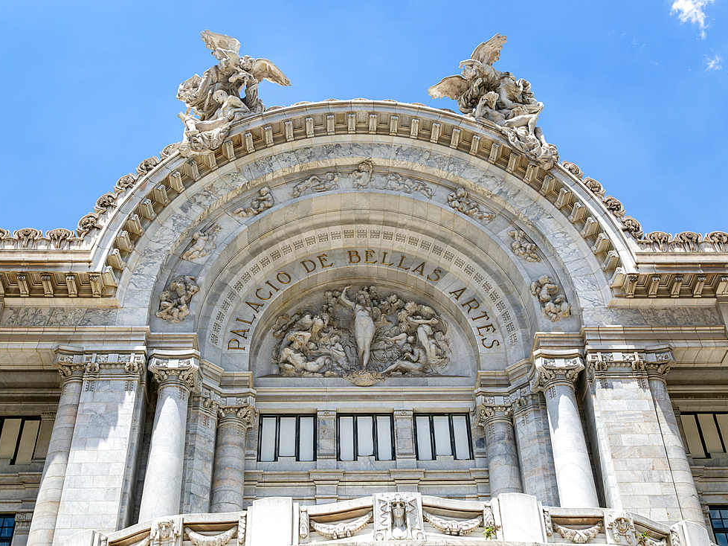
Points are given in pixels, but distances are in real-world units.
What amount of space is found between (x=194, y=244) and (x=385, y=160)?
6.90m

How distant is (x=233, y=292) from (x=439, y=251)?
6.89 m

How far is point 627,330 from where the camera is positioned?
2554 cm

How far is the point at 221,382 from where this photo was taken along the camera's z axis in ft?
87.4

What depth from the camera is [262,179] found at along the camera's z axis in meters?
28.9

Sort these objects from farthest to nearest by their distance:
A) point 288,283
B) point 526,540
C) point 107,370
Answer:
point 288,283, point 107,370, point 526,540

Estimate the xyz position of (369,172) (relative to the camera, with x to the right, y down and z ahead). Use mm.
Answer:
(197, -3345, 29563)

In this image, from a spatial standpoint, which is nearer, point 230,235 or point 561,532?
point 561,532

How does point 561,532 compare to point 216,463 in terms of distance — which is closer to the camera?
point 561,532

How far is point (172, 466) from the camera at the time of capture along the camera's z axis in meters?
23.0

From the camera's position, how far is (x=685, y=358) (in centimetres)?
2595

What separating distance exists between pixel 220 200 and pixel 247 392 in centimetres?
621

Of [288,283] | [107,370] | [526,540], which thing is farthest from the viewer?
[288,283]

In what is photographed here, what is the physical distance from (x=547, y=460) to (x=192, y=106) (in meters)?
16.0

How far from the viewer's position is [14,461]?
85.3ft

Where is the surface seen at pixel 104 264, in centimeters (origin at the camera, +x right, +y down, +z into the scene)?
(-740, -24, 2538)

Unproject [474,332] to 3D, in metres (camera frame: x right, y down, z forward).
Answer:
(3.53, 1.88, 28.35)

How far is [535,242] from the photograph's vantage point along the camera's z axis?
27953mm

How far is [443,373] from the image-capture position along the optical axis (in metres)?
28.5

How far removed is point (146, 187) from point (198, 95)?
4192 millimetres

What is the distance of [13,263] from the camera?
24.9m

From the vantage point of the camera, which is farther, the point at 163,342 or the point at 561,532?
the point at 163,342

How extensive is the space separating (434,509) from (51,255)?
1321 cm
